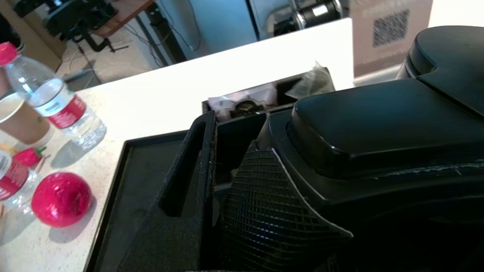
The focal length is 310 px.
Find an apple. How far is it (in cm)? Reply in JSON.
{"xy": [61, 198], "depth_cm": 42.6}
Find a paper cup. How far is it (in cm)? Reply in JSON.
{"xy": [17, 118], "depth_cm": 56.4}
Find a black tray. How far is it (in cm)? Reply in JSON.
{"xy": [138, 190], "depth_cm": 46.8}
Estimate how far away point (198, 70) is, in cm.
63.6
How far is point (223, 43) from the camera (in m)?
2.120
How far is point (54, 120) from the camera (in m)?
0.510
